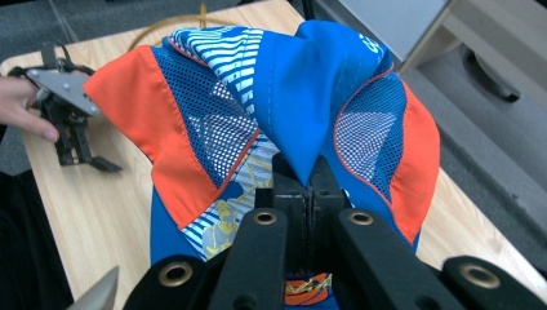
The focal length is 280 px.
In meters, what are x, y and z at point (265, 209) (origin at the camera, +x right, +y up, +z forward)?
(-0.002, -0.015, 0.075)

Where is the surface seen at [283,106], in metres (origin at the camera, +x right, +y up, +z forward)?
(0.003, 0.016, 0.094)

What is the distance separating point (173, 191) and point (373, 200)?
3.74 inches

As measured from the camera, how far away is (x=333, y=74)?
0.102 m

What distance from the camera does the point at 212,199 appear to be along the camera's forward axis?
0.135 m

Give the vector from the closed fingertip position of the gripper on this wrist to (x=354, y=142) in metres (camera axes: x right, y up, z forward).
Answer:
(0.030, 0.012, 0.023)

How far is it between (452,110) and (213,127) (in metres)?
1.719

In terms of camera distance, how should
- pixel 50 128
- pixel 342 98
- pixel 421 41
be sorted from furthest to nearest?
pixel 421 41, pixel 50 128, pixel 342 98

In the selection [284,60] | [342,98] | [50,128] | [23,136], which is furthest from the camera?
[23,136]

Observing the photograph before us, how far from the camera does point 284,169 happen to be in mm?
97

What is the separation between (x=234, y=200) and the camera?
0.132m

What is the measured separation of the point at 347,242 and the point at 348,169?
0.070 meters

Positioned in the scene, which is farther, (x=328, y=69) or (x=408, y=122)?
(x=408, y=122)

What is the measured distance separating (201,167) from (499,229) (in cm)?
151.7

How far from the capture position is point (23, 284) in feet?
1.173

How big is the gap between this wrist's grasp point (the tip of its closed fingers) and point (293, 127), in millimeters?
24

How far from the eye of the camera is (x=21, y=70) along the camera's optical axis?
0.351 metres

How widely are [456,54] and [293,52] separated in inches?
83.50

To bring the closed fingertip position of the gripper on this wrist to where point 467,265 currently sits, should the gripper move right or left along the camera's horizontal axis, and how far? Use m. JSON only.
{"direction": "right", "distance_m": 0.031}

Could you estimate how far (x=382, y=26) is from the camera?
59.15 inches

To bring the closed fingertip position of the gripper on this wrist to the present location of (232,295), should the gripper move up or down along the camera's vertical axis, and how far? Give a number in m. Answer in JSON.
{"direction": "down", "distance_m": 0.017}

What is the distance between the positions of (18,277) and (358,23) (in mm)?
1753

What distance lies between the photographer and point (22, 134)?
41.7cm

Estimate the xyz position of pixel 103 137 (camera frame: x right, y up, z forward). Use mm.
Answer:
(-265, 27, 437)

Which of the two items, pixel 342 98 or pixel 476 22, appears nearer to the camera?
pixel 342 98

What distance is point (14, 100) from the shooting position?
0.343 metres
